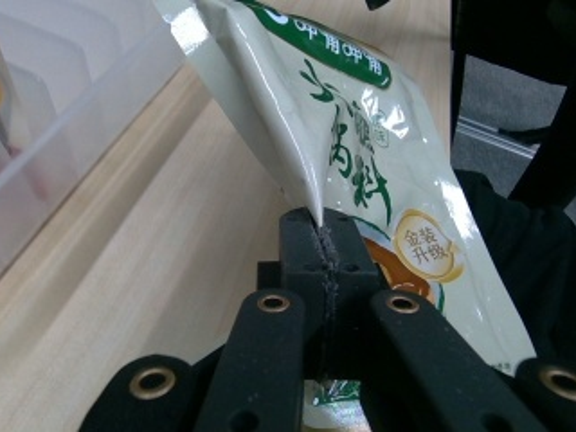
- distance camera to pixel (512, 168): 124.2cm
- distance camera to pixel (526, 105): 144.1cm
- distance camera to the packet at (348, 135): 13.0cm
